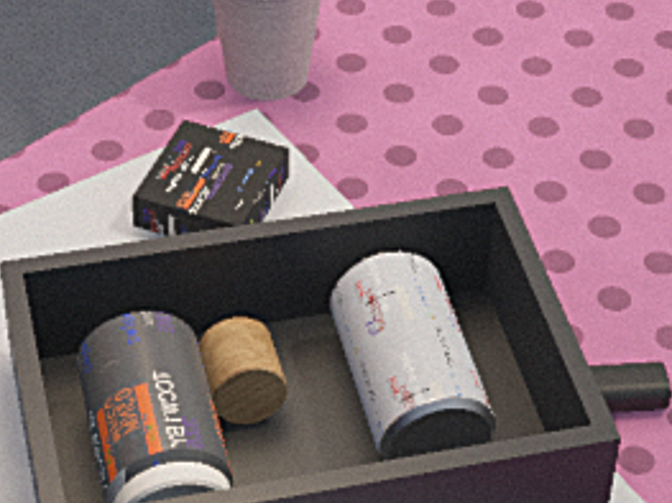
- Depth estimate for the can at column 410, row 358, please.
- 111 cm
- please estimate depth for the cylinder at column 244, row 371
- 113 cm
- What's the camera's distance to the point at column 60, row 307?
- 117 cm
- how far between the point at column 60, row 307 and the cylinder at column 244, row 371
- 12 cm
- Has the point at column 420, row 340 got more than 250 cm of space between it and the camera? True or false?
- false
